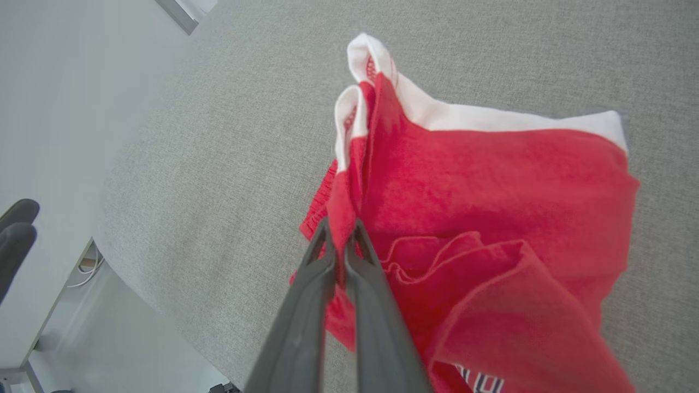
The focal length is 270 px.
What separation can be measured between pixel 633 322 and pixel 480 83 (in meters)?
0.16

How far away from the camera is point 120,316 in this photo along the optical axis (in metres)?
0.75

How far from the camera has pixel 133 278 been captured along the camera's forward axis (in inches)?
11.07

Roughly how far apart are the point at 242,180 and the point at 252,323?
121 millimetres

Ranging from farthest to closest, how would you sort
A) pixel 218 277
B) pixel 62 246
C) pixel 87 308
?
pixel 87 308
pixel 62 246
pixel 218 277

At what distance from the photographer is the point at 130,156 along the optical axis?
13.95 inches

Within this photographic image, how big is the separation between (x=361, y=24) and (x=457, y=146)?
0.18 metres

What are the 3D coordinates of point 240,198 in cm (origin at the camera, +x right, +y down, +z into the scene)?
(-9.7, 0.3, 23.9)

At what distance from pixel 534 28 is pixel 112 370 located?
1102mm

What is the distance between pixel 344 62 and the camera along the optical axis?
0.795 feet

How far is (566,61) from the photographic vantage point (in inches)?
6.76

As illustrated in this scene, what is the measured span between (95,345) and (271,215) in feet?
3.15

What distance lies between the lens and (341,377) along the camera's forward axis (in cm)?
16.8

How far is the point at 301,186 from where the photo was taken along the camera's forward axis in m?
0.21

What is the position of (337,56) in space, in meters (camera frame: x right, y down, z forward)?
(-0.011, -0.129, 0.249)

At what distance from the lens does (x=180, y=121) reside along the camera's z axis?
322mm

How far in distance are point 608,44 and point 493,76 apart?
7.4 centimetres

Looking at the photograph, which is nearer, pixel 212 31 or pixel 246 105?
pixel 246 105

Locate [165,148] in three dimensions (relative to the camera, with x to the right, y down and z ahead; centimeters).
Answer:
(-22.1, -5.6, 31.8)

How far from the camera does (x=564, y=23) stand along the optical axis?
7.22 inches

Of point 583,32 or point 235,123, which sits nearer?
point 583,32

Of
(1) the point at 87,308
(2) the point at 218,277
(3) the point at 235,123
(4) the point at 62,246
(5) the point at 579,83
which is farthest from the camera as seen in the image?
(1) the point at 87,308
